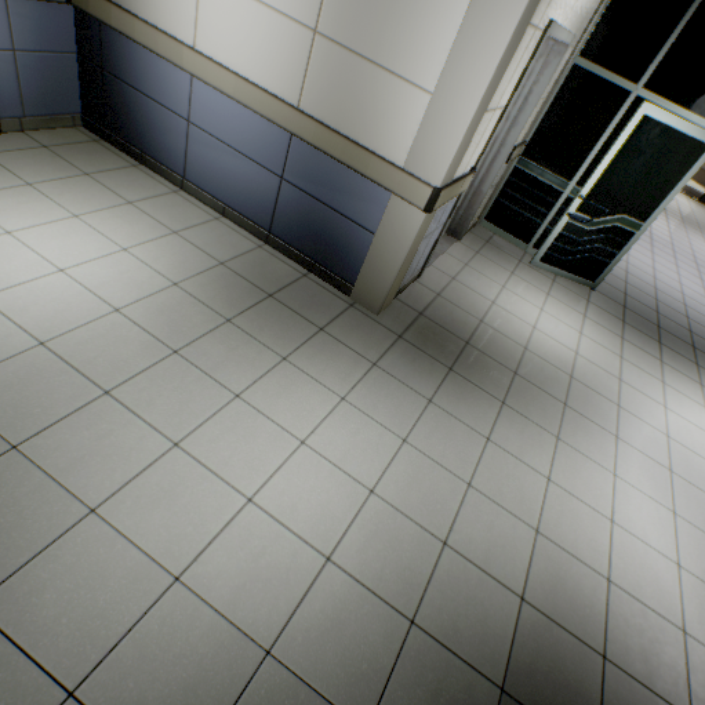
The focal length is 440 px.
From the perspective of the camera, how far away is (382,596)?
2088mm

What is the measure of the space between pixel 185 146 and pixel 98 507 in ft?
10.8

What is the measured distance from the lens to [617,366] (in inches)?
186

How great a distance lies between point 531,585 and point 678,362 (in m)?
4.30

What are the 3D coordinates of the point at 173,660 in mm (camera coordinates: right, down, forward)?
(-703, 1209, 1634)

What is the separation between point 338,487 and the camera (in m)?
2.46

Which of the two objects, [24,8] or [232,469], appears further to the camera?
[24,8]

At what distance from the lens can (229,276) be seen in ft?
11.7

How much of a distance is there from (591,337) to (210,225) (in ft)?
13.8

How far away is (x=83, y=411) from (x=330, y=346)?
1.67 metres

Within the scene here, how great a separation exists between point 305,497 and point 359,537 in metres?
0.36

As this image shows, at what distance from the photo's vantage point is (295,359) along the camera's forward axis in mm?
3124

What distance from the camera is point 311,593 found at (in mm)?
1986

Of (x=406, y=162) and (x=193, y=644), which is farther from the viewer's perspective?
(x=406, y=162)

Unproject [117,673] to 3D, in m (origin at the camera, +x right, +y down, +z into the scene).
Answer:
(-0.87, 1.20, 1.55)

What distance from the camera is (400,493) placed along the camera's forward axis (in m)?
2.58

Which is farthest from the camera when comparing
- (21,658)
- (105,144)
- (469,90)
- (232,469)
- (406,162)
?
(105,144)

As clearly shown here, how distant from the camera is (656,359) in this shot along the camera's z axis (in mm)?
5194

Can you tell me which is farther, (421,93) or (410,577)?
(421,93)

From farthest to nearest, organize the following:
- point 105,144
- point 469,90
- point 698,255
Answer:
point 698,255, point 105,144, point 469,90

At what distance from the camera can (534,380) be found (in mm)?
3984

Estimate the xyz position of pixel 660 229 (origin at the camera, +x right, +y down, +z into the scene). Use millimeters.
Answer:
(6993, -2739, 10328)

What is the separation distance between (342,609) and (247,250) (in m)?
2.98
